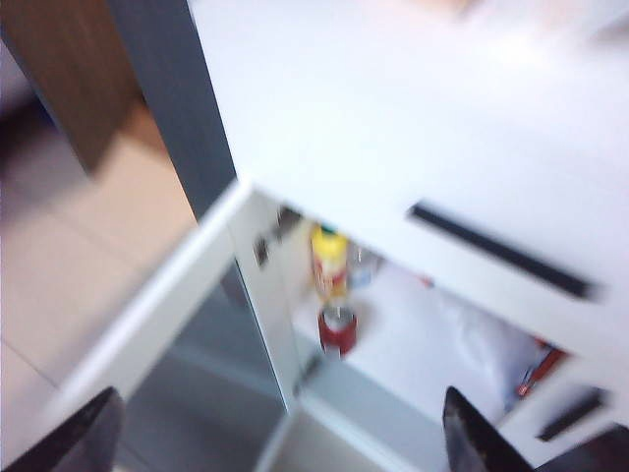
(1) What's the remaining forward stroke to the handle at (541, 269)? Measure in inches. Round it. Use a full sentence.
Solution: In the pointing direction, the distance still to close between the jaws and the handle at (541, 269) is 8 in.
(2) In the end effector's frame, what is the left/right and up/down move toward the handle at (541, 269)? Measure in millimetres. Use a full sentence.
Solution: Aligning the claw with the handle at (541, 269) in the gripper's own frame takes 167 mm right and 114 mm down.
